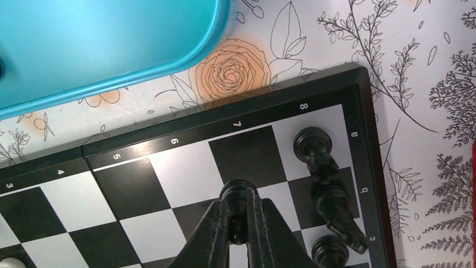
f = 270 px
Prompt: Report the distance the black pawn at x=238, y=193 lies ahead of the fingertips along the gripper's heading. In millimetres, please. Digits only.
Response: 8

Prompt: If the end effector travels 20 mm straight along where it's pointed, does it stop short of the board at x=177, y=166?
Response: Yes.

Prompt: Would a move to the left bring the gripper in line with the teal tray at x=94, y=22?
Response: Yes.

